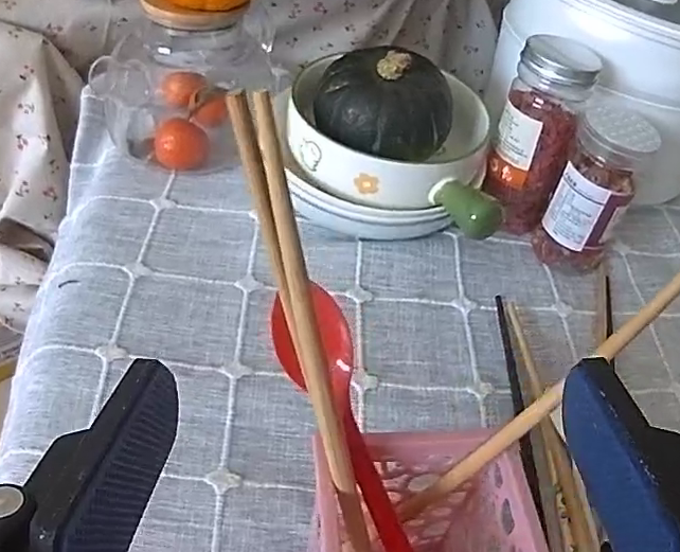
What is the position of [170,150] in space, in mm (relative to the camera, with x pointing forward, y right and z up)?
(480, -131, 93)

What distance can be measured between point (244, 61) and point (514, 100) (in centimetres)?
21.5

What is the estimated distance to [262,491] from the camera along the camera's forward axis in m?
0.32

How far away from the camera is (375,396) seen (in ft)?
1.22

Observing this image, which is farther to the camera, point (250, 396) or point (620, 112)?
point (620, 112)

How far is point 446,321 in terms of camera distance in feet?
1.39

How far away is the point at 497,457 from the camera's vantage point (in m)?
0.24

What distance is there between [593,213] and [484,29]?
422 mm

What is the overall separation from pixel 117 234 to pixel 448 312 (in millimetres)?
232

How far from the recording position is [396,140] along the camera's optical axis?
430mm

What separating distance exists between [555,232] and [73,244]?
0.35 meters

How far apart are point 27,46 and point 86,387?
0.33 metres

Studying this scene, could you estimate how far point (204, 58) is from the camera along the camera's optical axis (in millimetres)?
459

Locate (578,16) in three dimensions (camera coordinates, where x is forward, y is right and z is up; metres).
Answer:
(0.444, 0.182, 0.195)

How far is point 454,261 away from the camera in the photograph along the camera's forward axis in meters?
0.47

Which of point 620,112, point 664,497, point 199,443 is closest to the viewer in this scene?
point 664,497

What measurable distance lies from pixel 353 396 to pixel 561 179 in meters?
0.22

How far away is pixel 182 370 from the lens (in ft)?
1.19

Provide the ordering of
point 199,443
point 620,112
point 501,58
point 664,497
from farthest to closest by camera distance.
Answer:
point 501,58
point 620,112
point 199,443
point 664,497

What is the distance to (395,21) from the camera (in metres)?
0.71

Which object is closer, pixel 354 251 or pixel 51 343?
pixel 51 343

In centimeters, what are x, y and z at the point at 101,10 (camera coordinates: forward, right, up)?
(52.8, -22.1, 23.5)

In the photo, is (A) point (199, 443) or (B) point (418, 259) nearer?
(A) point (199, 443)
